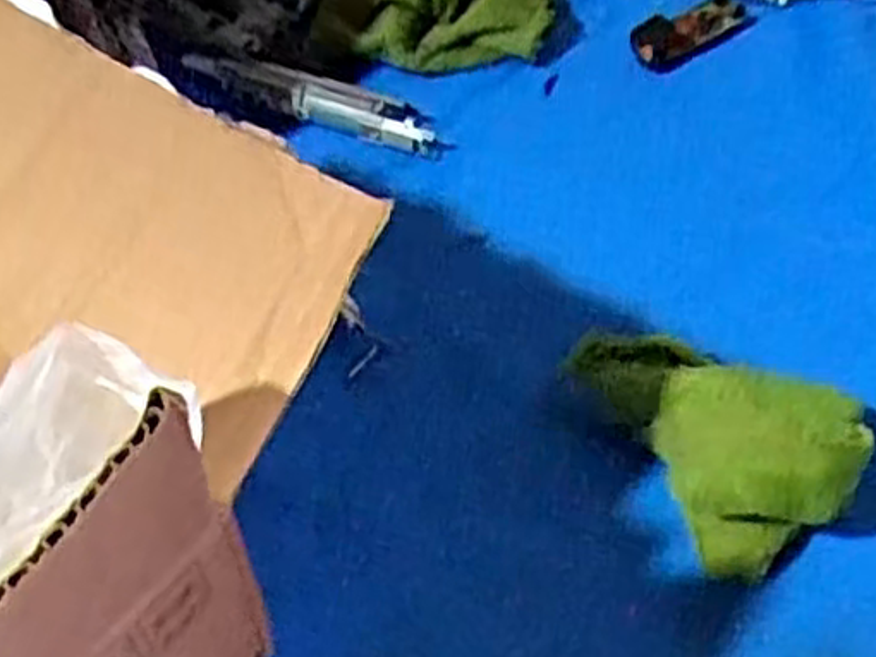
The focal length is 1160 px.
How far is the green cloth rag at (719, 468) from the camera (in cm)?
37.1
